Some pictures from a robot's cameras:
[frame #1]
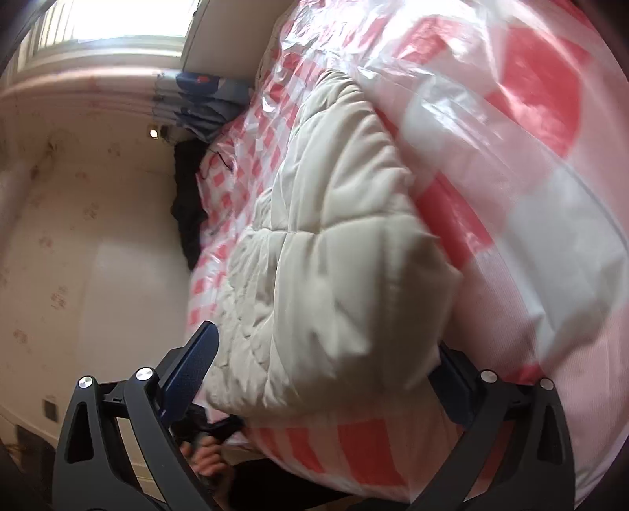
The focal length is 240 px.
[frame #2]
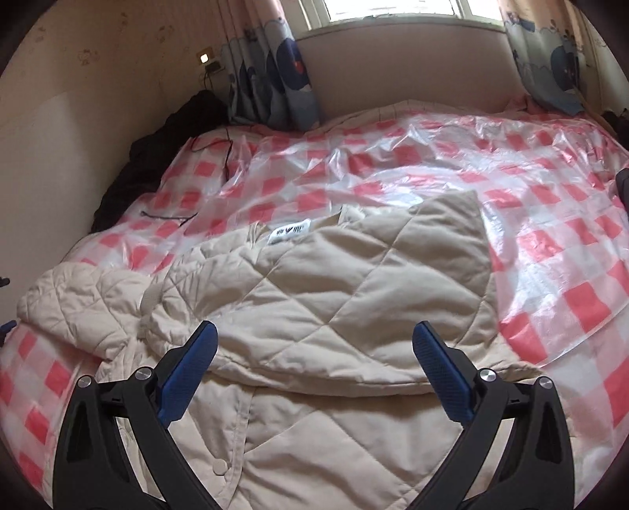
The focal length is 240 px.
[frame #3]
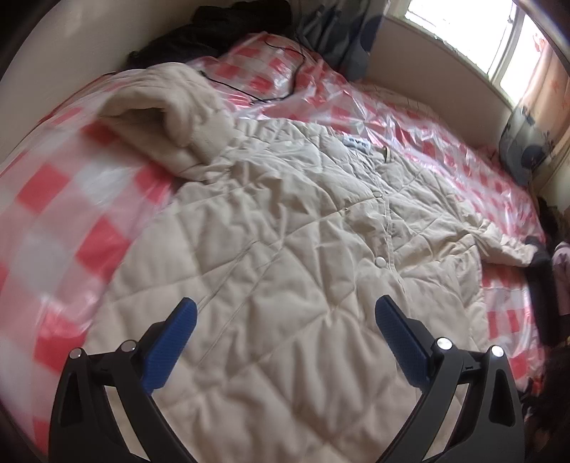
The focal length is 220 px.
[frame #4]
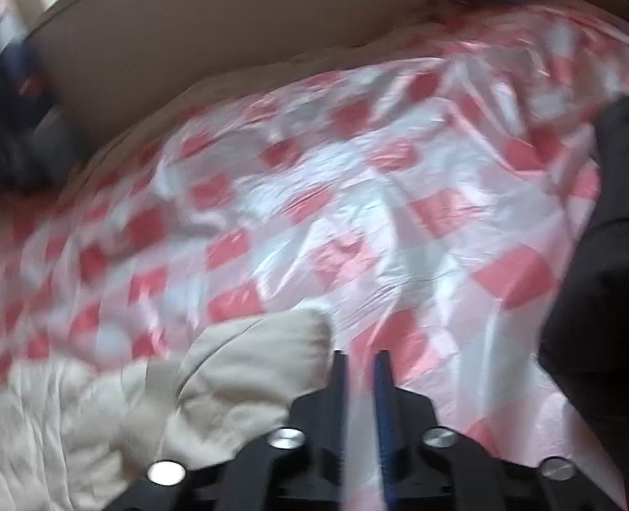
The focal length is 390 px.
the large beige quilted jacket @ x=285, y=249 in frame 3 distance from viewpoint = 23.9 centimetres
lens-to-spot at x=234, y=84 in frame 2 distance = 70.3 centimetres
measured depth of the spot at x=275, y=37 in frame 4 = 75.6 centimetres
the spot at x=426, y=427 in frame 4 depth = 8.1 centimetres
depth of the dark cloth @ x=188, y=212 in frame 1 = 97.0 centimetres
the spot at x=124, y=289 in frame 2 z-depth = 37.2 centimetres
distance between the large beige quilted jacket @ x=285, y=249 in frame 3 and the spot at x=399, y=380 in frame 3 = 18.5 centimetres
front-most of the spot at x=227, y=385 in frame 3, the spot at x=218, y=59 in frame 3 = the spot at x=227, y=385 in frame 3
